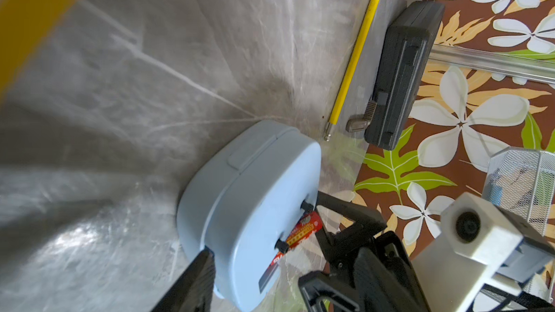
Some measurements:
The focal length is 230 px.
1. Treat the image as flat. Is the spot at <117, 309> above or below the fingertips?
below
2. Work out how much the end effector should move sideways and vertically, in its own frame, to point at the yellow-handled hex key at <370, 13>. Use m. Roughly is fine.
0.10 meters right / 0.08 meters up
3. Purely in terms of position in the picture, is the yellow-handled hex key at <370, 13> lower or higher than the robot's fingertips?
higher
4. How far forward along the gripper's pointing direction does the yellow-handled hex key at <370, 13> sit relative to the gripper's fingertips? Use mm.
229 millimeters
